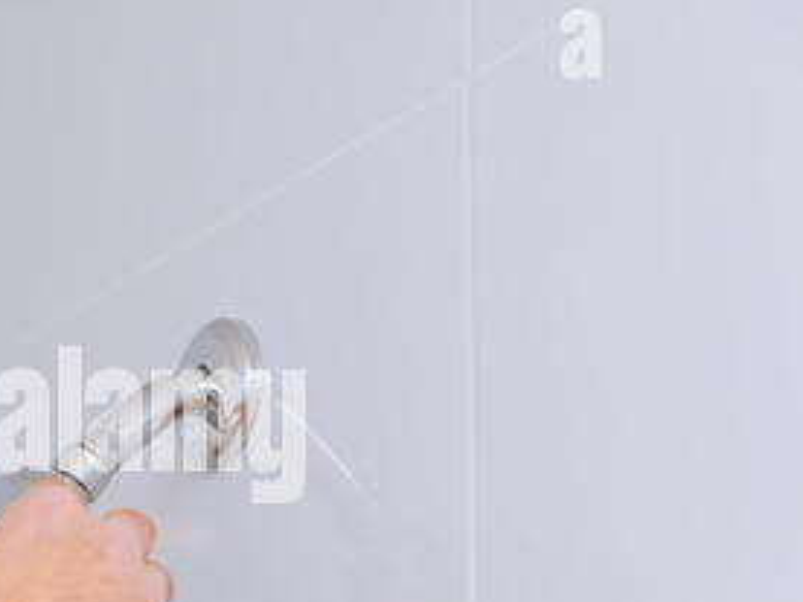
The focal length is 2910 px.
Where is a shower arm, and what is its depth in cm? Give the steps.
Pixel: (141, 428)
Endpoints: (59, 475), (216, 382)
Apparent size = √((216 - 59)² + (475 - 382)²) = 182 px
Physical size ≈ 8.5 cm
Distance = focal length × physical size / apparent size = 2910 × 8.5 / 182 = 135.9 cm
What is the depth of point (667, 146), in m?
1.279
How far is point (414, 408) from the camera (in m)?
1.380
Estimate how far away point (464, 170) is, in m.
1.372
